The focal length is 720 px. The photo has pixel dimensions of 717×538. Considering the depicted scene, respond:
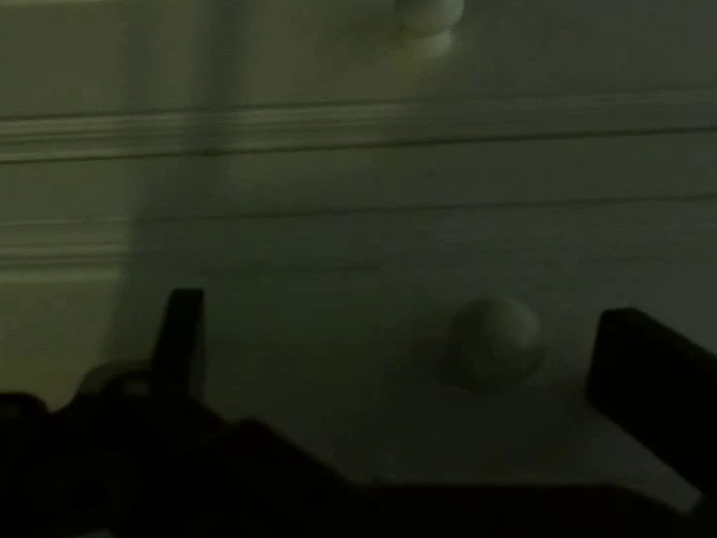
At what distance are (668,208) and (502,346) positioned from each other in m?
0.067

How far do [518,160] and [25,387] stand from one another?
13.8 cm

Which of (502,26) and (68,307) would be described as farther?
(502,26)

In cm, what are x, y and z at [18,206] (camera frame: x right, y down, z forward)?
(-9.1, -1.7, 18.3)

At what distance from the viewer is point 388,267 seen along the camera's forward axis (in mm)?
181

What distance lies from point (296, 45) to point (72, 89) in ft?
0.229

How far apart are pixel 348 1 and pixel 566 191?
9.3 cm

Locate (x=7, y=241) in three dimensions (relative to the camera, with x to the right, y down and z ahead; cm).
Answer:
(-9.2, -0.7, 17.8)

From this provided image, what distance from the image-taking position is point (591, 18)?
0.756 feet

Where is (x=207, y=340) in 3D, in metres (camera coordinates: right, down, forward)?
(-0.036, 0.017, 0.168)

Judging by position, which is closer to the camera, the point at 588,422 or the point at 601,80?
the point at 588,422

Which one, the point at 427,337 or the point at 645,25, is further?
the point at 645,25

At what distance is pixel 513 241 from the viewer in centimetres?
18.7

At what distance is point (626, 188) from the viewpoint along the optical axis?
19.8 centimetres

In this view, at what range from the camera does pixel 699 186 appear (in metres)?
0.199

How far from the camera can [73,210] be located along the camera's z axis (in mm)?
184

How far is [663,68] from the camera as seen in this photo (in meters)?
0.221

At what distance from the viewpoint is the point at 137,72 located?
0.210 m

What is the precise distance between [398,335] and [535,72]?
96 mm

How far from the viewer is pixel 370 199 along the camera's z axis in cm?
19.1
